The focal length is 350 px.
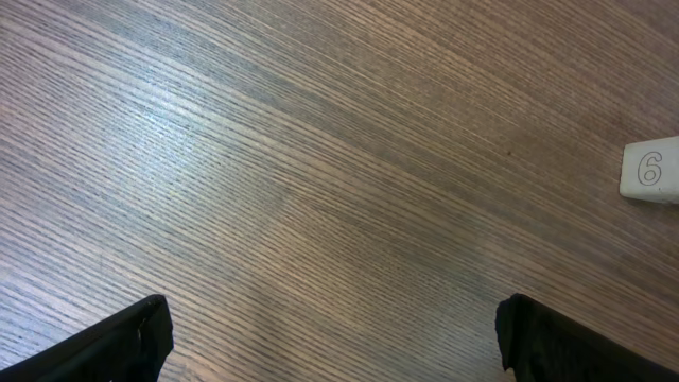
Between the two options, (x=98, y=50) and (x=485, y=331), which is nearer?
(x=98, y=50)

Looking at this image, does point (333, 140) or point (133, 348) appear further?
point (333, 140)

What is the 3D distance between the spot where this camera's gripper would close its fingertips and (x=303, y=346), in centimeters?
8.3

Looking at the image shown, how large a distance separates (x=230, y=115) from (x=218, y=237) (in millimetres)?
59

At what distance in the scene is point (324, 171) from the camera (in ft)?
0.560

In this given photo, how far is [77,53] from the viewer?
6.18 inches

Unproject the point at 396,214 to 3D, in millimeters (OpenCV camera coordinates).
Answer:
(28, 12, 175)

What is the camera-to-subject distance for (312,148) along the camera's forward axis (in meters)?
0.171

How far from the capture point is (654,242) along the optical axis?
0.198 meters

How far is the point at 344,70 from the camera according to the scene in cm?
17.5

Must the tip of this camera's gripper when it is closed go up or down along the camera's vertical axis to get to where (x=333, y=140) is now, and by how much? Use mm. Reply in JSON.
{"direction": "up", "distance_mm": 59}

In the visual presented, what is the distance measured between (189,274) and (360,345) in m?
0.089

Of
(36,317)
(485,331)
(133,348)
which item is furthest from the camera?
(485,331)

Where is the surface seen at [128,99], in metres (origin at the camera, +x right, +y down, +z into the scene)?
(-0.099, -0.043, 0.159)

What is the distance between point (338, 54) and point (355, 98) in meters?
0.024

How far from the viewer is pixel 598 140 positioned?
19.5 cm

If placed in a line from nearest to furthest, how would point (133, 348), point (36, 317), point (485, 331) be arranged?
point (133, 348), point (36, 317), point (485, 331)

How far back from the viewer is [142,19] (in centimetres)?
16.2

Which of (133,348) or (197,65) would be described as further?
(197,65)

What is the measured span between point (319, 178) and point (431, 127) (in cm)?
6.4

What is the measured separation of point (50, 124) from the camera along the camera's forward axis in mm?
154

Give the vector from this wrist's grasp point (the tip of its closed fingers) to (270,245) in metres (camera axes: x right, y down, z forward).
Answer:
(-0.033, -0.008, 0.070)

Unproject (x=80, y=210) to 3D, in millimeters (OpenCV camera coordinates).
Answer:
(-118, 9, 154)

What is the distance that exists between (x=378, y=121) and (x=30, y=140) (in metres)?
0.160

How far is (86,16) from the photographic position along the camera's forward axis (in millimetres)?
158

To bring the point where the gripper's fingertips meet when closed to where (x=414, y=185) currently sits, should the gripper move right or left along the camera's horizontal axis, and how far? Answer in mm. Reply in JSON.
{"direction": "right", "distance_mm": 38}

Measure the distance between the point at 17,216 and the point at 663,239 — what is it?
334 millimetres
